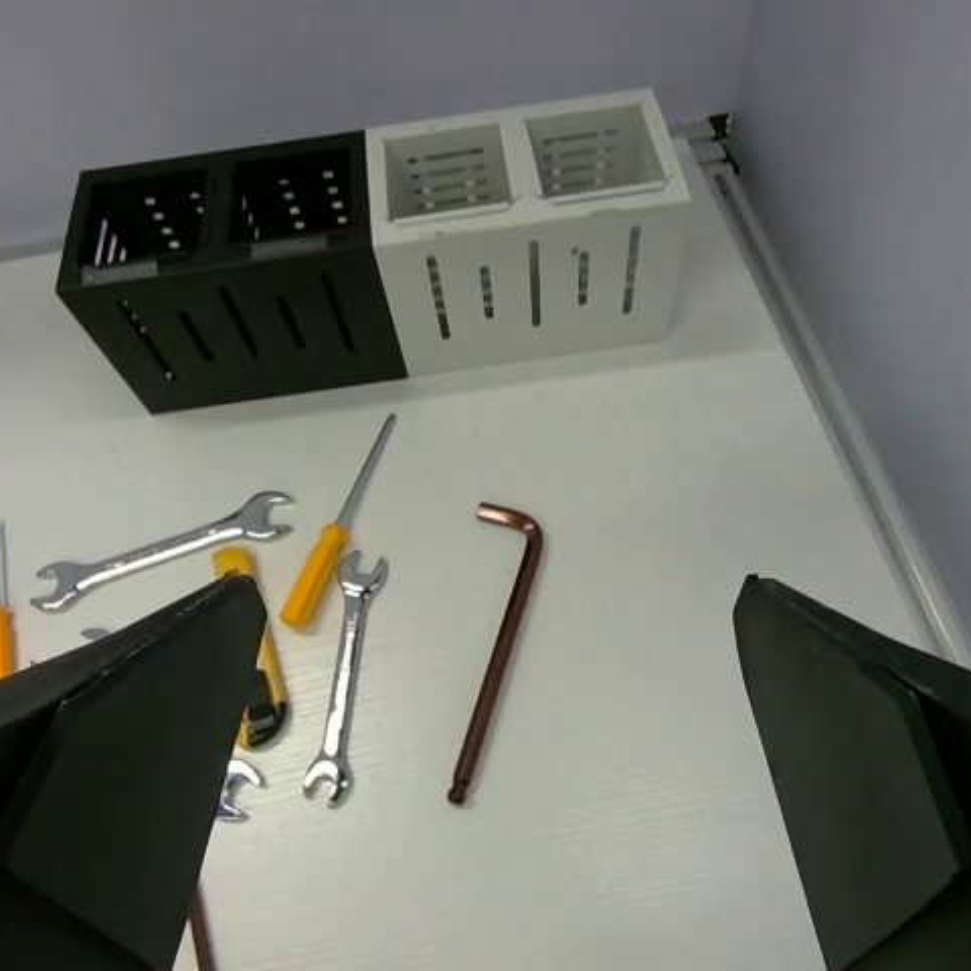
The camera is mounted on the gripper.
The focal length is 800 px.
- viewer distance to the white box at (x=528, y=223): 46.2 cm.
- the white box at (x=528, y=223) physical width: 18.4 cm.
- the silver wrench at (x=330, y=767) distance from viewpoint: 43.5 cm.
